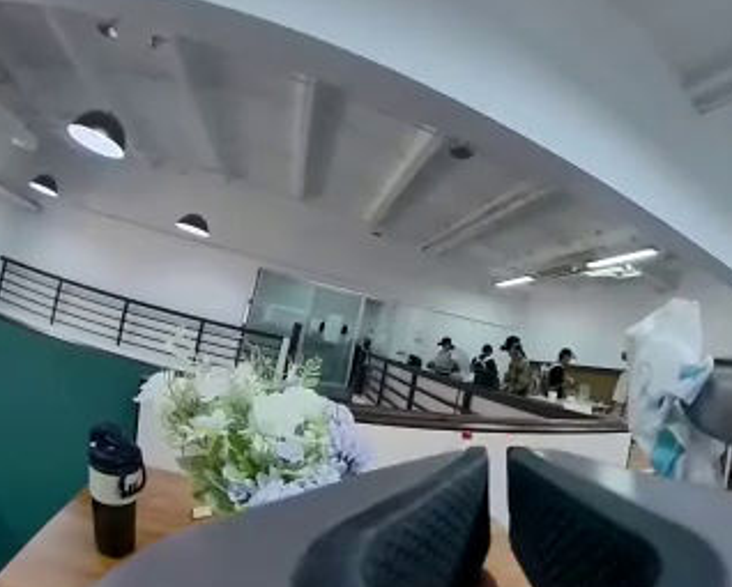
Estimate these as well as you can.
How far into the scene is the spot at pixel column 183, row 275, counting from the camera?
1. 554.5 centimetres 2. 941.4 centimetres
1

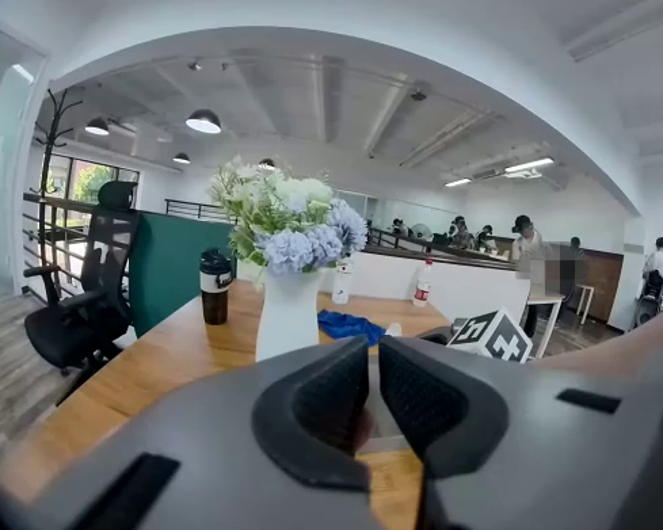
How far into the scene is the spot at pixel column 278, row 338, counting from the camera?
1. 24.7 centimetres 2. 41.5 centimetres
1

